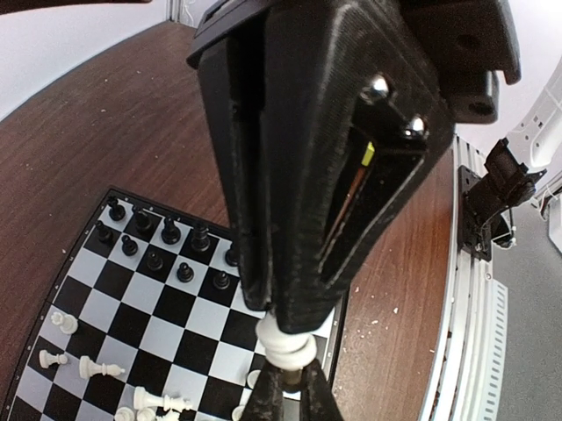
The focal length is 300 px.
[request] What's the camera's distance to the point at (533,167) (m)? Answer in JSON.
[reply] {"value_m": 0.297}
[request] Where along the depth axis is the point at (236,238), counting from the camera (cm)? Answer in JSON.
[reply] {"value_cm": 8.0}
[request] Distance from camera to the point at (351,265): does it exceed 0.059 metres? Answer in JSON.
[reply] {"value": true}
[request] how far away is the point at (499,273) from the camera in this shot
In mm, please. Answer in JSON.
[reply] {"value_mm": 385}
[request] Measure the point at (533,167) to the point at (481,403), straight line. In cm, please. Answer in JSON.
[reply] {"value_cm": 30.9}
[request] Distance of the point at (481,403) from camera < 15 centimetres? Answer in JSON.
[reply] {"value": false}
